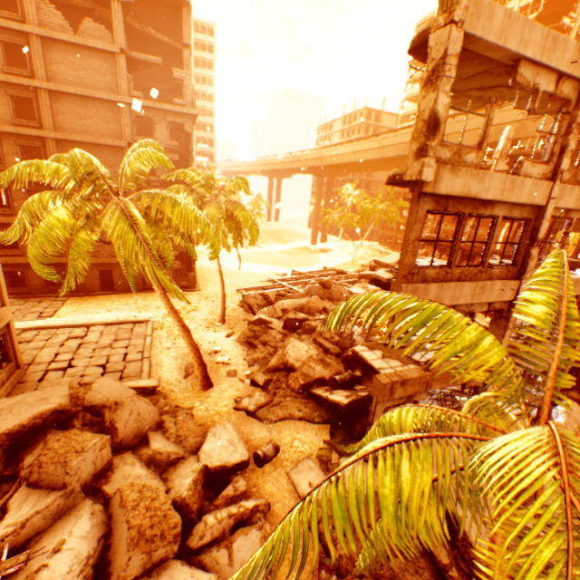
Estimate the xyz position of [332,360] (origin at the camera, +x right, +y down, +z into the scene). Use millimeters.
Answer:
(2177, 3629, 14984)

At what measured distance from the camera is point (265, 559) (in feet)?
9.22

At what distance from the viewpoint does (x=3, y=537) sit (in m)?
5.75

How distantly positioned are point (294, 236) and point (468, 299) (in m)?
72.7

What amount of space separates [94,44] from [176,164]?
13.3 meters

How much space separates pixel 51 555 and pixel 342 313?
7715 millimetres

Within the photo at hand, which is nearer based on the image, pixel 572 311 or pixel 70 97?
pixel 572 311

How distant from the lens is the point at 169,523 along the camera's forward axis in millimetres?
6699

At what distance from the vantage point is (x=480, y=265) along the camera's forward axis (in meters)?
8.78

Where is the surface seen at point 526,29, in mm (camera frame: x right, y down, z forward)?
(5349, -5903, 6570)

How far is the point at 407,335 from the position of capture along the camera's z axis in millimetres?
3016

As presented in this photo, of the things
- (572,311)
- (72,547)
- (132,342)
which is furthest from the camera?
(132,342)

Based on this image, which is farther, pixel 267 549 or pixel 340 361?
pixel 340 361

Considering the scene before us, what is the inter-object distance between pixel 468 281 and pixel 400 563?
7993 millimetres

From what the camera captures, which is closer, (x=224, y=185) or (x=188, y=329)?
(x=188, y=329)

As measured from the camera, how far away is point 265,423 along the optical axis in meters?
11.8

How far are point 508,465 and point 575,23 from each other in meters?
61.0

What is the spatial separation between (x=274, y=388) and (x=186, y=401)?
13.1 ft

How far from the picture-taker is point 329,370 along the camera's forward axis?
1427 centimetres

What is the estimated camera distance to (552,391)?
11.1 feet

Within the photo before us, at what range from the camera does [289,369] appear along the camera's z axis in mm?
14656

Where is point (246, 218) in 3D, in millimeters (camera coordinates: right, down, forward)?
(-2989, -4837, 19719)

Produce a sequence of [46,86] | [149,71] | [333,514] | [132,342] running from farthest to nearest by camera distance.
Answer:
1. [149,71]
2. [46,86]
3. [132,342]
4. [333,514]
